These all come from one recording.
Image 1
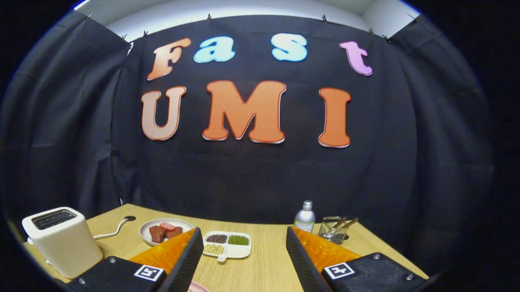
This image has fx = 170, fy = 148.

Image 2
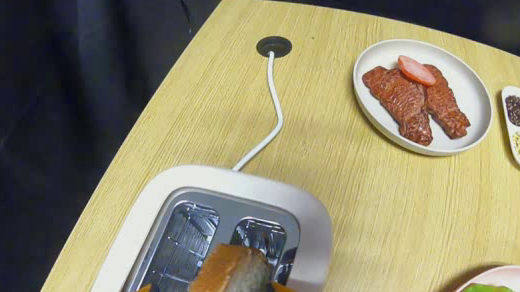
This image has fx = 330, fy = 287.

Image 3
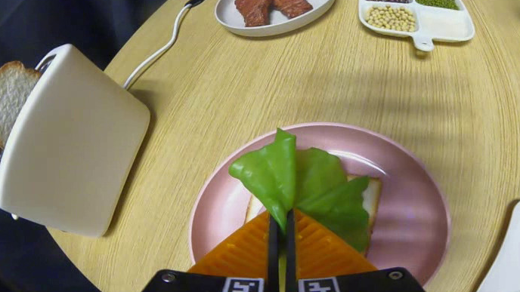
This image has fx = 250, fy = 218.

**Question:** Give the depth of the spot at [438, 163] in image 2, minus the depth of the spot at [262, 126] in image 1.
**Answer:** -388 millimeters

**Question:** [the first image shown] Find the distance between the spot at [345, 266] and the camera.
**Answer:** 62 millimeters

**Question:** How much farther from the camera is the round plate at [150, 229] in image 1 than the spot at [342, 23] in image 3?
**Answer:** 167 millimeters

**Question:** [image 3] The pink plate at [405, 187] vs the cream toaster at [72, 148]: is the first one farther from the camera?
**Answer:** no

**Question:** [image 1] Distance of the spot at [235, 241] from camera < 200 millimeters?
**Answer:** no

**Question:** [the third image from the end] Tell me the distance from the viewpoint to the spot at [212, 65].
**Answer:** 795 millimeters

